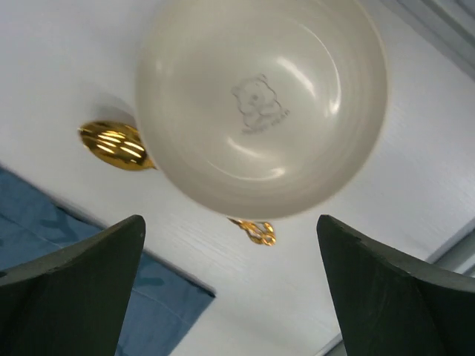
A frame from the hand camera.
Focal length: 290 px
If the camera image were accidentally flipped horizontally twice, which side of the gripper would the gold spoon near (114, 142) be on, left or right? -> Left.
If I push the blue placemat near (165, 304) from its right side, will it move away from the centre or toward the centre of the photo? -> Away from the centre.
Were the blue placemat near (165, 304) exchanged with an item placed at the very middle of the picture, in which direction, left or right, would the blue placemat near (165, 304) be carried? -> Right.
